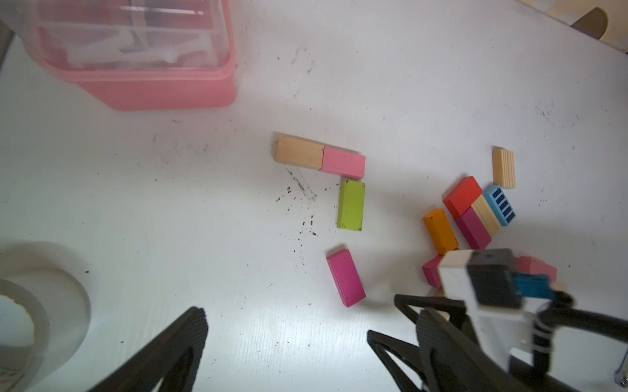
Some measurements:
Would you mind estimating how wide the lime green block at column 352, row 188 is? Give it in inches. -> 1.3 in
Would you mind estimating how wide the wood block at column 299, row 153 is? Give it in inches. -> 1.3 in
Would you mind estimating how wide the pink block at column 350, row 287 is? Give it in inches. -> 1.2 in
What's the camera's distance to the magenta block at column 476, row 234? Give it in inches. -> 12.9 in
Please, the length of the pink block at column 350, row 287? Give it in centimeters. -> 6.3 cm
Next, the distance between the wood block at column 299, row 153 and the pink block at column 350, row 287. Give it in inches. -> 6.7 in
